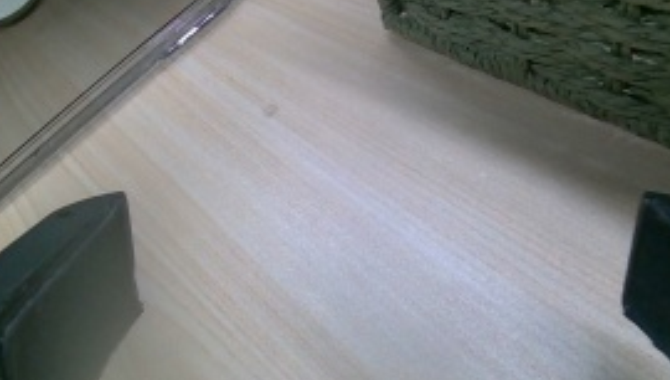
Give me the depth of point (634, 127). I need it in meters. 0.142 m
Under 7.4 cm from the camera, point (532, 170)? No
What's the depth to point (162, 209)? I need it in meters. 0.187 m
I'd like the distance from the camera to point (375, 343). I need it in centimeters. 13.6 cm
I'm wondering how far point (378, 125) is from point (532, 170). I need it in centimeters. 5.1 cm
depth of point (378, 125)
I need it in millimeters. 176 mm
